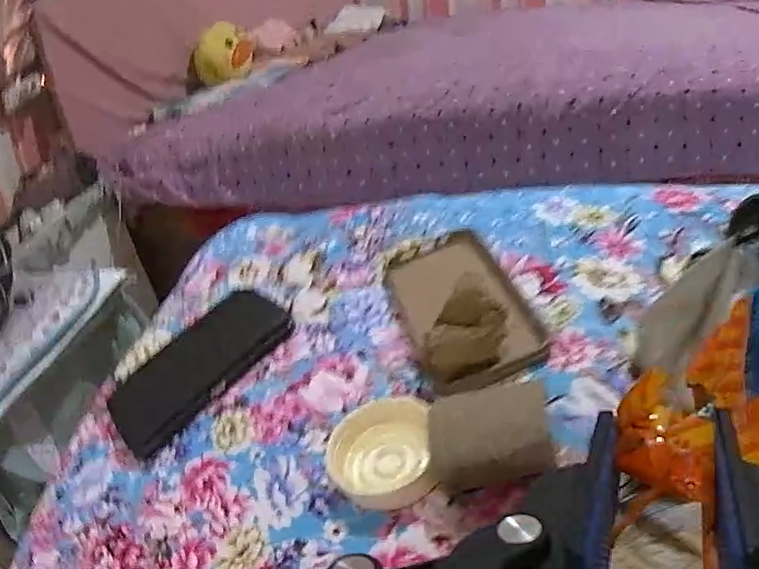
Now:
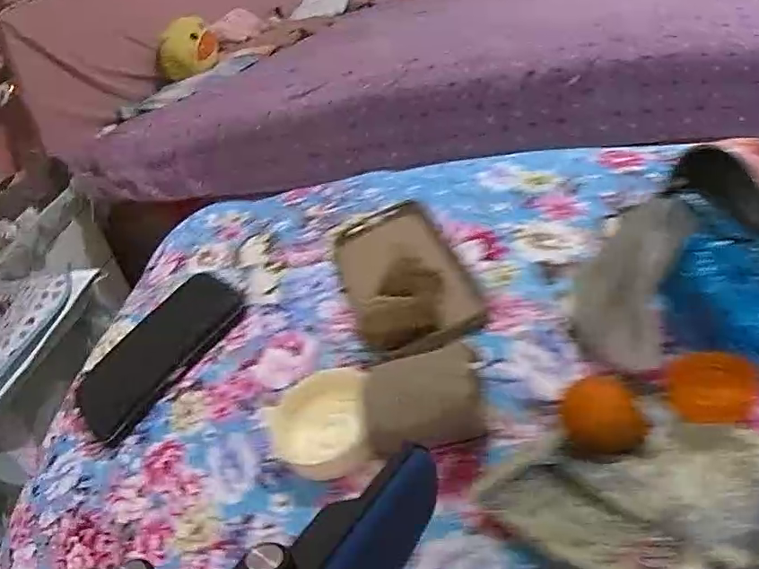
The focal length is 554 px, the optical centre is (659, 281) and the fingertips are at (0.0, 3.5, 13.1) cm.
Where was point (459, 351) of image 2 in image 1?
[533, 388]
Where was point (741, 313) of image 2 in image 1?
out of view
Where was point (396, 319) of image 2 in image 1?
[460, 352]
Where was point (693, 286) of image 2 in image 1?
out of view
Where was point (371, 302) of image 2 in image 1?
[435, 333]
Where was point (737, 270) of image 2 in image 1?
out of view
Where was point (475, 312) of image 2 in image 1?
[537, 348]
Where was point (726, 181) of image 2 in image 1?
out of view
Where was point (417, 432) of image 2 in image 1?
[491, 467]
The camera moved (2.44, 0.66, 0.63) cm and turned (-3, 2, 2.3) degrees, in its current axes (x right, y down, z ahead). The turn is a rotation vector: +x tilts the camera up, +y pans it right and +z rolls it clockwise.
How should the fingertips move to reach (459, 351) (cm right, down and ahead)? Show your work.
Match in image 1: (533, 388)
Lens distortion: too large to triangulate
Depth ~ 22.8 cm
Right of the camera ~ -8.7 cm
Down from the camera ~ 3.0 cm
Offset = (right, down, depth) - fingertips = (-8.7, 3.0, 22.8) - (0.0, 3.5, 13.1) = (-8.7, -0.5, 9.7) cm
Would the fingertips close on that exact spot? no
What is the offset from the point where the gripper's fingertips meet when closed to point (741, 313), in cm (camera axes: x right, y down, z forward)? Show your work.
Match in image 1: out of view, so can't triangulate
Depth ~ 25.3 cm
Right of the camera = (x - centre x) * depth / focal length = (741 - 659) * 25.3 / 554 = 3.7 cm
Down from the camera = (y - centre y) * depth / focal length = (313 - 281) * 25.3 / 554 = 1.5 cm
Offset = (right, down, depth) - fingertips = (3.7, 1.5, 25.3) - (0.0, 3.5, 13.1) = (3.7, -2.0, 12.2) cm
Would the fingertips close on that exact spot? no
